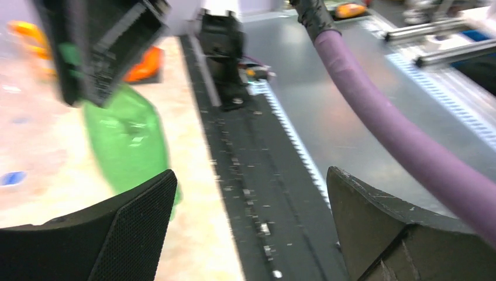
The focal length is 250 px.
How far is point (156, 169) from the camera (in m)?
0.212
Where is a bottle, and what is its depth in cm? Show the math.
Pixel: (123, 124)
Edge pixels: (94, 152), (159, 120)
Span in the image = √((159 − 94)² + (152 − 120)²) = 72 px
True span ≈ 5.4 cm
Distance from the camera = focal length × true span ÷ span in the image = 250 × 5.4 ÷ 72 = 18.8 cm
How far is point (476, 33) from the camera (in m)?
0.720
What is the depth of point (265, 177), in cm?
42.6
